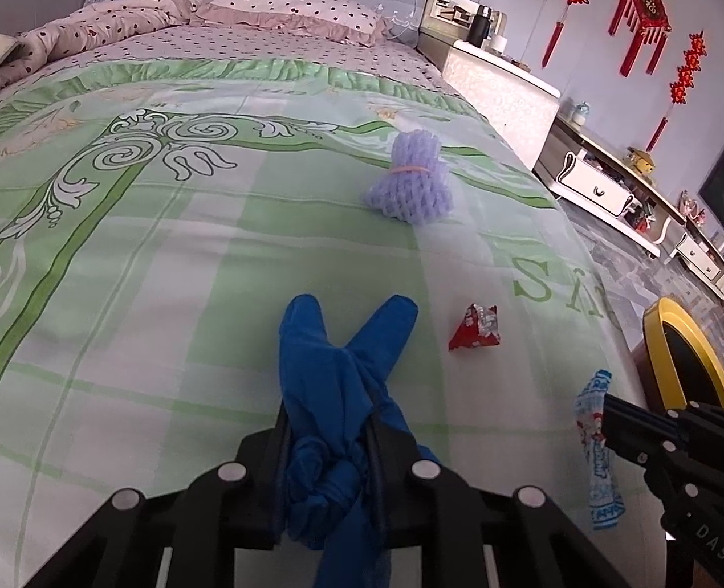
**Question:** Measure how far the knotted blue glove located at (x=342, y=382) and the bed located at (x=97, y=285) are from each other.
(A) 9.5 in (B) 6.1 in (C) 3.9 in (D) 14.7 in
**Answer:** (B)

**Question:** What is the distance between the camera and the knotted blue glove located at (x=342, y=382)?
(A) 4.1 in (B) 6.2 in
**Answer:** (A)

**Question:** From this vantage point, how far off is the point at (x=610, y=199)?
(A) 235.2 in (B) 37.3 in (C) 127.3 in (D) 68.9 in
**Answer:** (D)

**Question:** What's the camera depth reading for the bed located at (x=97, y=285)?
(A) 11.8 in (B) 1.7 in (C) 6.2 in (D) 3.2 in
**Answer:** (C)

**Question:** Give me the difference in range between the point at (x=479, y=192) and the point at (x=565, y=502), the first being farther.
(A) 7.5 in (B) 35.3 in (C) 21.1 in (D) 12.5 in
**Answer:** (A)

